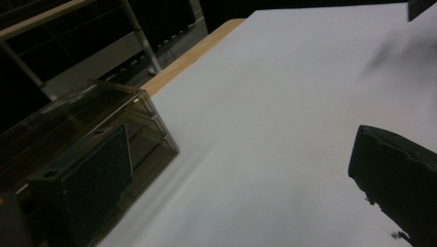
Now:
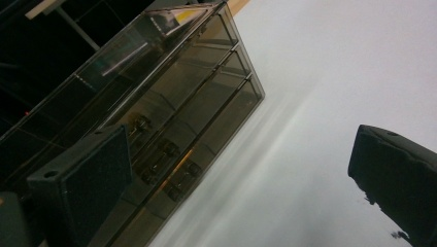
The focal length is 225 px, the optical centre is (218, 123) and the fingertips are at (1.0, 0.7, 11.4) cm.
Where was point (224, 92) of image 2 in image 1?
[149, 143]
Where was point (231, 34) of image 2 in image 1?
[149, 109]
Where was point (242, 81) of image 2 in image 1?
[161, 140]
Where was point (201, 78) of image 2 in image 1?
[133, 132]
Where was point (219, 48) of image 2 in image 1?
[142, 116]
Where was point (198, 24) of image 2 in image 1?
[130, 98]
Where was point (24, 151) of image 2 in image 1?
out of view
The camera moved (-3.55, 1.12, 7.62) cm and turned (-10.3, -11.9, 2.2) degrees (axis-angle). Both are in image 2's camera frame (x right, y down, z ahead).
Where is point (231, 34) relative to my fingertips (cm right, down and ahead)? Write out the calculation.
Match in image 1: (149, 109)
Lens distortion: small
With the camera's turn undone = (149, 109) rotated by (10.3, 11.9, -2.2) degrees = (195, 71)
Parallax in y = 71 - 34 = 37 px
Pixels from centre = 71 - 123 = -52 px
Depth = (focal length * move down - pixels from centre * move ahead) / parallax = (225 * 1.12 - (-52) * 7.62) / 37 = (252 - (-396.24)) / 37 = 648.24 / 37 = 17.5 cm
Right of the camera = (x - centre x) * depth / focal length = (231 - 218) * 17.5 / 225 = 1.0 cm
Down from the camera = (y - centre y) * depth / focal length = (34 - 123) * 17.5 / 225 = -6.9 cm
From the fingertips = (right, down, depth) - fingertips = (1.0, -6.9, 17.5) - (1.0, 0.7, 11.4) = (0.0, -7.6, 6.1) cm
Between the fingers? no
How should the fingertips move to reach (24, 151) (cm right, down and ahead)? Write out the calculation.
Match in image 1: out of view, so can't triangulate
Depth: about 21.5 cm
Right of the camera: about -18.8 cm
Down from the camera: about 2.7 cm
From the fingertips = (right, down, depth) - fingertips = (-18.8, 2.7, 21.5) - (1.0, 0.7, 11.4) = (-19.8, 2.0, 10.1) cm
Between the fingers? no
